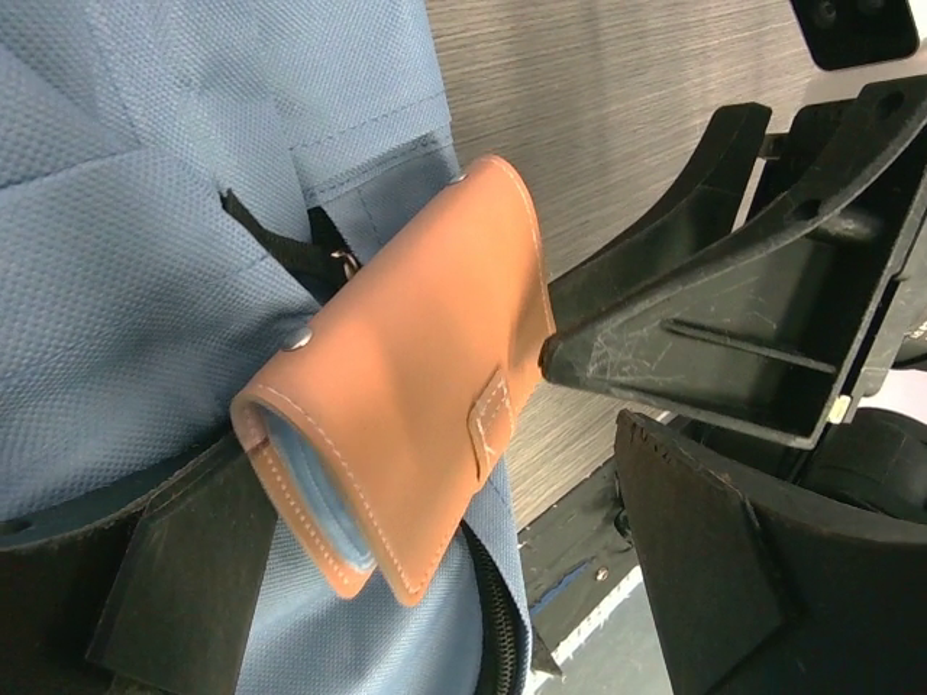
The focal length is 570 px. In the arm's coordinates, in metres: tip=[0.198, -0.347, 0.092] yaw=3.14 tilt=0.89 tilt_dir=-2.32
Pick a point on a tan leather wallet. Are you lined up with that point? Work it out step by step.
Tan leather wallet: pixel (391, 420)
Spot straight below the gripper: (452, 420)
Gap right in the image ≈ -0.028 m
Gap up in the image ≈ 0.011 m
Image right, in the arm's axes = (cos(yaw), sin(yaw)) = (cos(3.14), sin(3.14)) = (-1.000, 0.002)
Image up, in the arm's axes = (-sin(yaw), cos(yaw)) = (-0.002, -1.000)
Move = gap right × image right + gap up × image up = -0.028 × (-1.000, 0.002) + 0.011 × (-0.002, -1.000) = (0.028, -0.011) m
New position = tip + move = (0.198, -0.347) + (0.028, -0.011) = (0.226, -0.358) m
Length of the move = √(0.028² + (-0.011)²) = 0.030 m
Lined up (within 0.02 m)? 0.030 ≥ 0.02, so no
